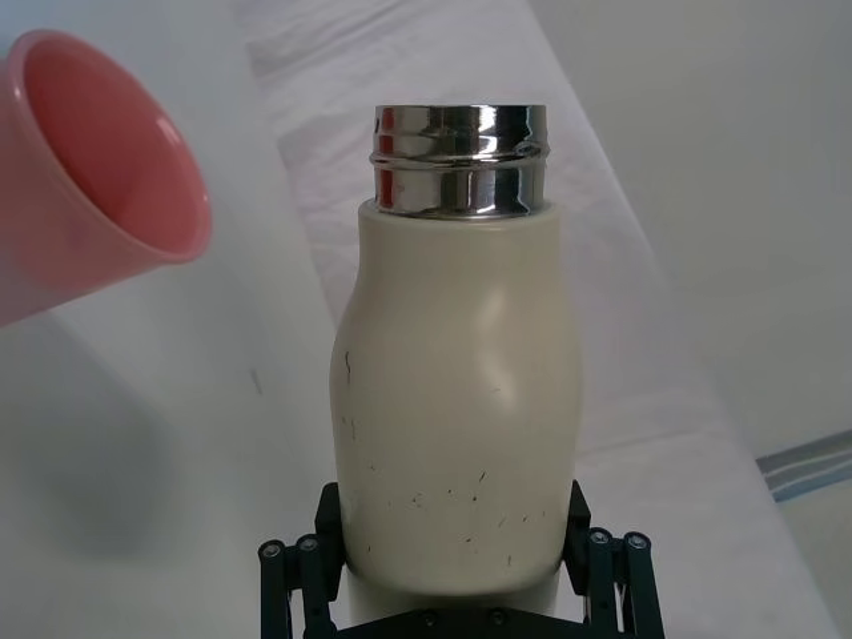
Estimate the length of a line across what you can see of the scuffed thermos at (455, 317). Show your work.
Actual size ~ 11.8 cm
Opposite edges: (455, 105), (455, 595)
Apparent size = 595 - 105 = 490 px
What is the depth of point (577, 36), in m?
0.76
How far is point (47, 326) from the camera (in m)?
0.20
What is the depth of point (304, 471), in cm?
33.8
